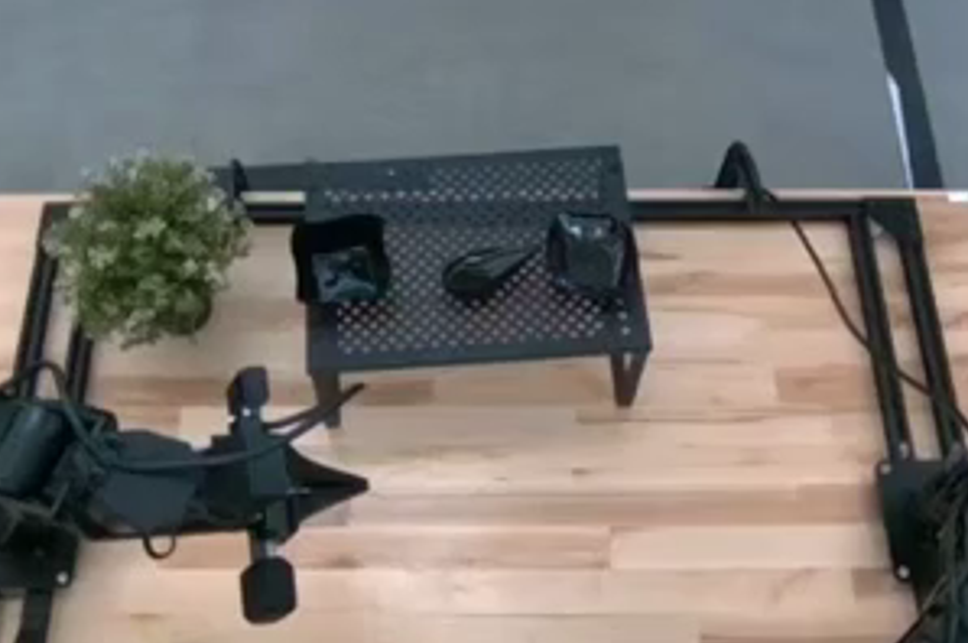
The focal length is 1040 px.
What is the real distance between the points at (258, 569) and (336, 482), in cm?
9.9
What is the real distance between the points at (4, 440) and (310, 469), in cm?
21.1
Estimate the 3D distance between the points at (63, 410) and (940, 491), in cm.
71.8
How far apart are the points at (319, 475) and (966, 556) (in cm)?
44.3
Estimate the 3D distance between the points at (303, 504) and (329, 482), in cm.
4.2
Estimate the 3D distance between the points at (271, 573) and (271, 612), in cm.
2.7
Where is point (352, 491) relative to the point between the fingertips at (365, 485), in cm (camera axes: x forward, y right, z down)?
-1.5, -0.8, 0.3
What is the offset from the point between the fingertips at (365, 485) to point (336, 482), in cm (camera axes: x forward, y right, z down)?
-1.0, -2.1, -0.4
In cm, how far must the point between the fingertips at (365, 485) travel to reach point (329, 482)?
2.9
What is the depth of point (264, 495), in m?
0.687
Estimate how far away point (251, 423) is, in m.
0.700
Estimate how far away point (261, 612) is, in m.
0.718
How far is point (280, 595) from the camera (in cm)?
71.8
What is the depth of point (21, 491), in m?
0.675
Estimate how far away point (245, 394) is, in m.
0.762
